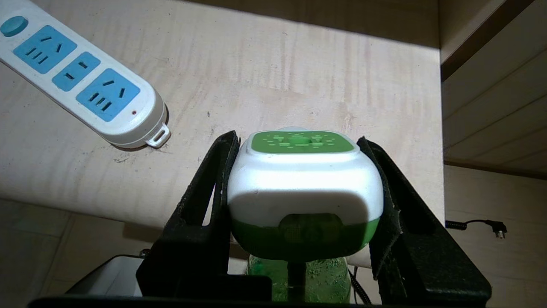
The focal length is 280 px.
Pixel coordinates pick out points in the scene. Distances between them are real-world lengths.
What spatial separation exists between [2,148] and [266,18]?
0.810ft

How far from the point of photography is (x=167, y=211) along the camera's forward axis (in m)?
0.20

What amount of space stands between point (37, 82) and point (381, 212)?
9.60 inches

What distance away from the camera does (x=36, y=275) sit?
2.649 ft

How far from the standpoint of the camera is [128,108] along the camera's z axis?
0.19m

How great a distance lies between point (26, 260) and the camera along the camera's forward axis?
0.82 metres

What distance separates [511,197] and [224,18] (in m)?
1.16

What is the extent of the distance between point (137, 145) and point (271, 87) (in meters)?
0.12

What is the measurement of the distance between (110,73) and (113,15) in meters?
0.10

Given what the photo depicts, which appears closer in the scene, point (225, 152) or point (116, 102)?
point (225, 152)

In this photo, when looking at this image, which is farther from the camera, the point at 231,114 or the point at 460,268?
the point at 231,114

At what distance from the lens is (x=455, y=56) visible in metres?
0.25

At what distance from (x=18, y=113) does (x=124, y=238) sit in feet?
2.42

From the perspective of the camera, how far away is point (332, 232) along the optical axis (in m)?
0.08

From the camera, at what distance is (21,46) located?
0.20 meters

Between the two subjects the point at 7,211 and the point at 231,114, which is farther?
the point at 7,211

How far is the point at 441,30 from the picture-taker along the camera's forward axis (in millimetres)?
273

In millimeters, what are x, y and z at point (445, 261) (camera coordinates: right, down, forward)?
(42, 26, 68)

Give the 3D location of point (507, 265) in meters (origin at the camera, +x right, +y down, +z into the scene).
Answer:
(0.769, 0.366, 0.902)

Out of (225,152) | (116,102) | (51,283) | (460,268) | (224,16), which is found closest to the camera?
(460,268)

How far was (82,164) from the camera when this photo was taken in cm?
20.7

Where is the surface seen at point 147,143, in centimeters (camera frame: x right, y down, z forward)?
(-9.7, -0.9, 20.7)

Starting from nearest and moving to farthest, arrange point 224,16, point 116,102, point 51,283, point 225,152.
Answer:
point 225,152
point 116,102
point 224,16
point 51,283
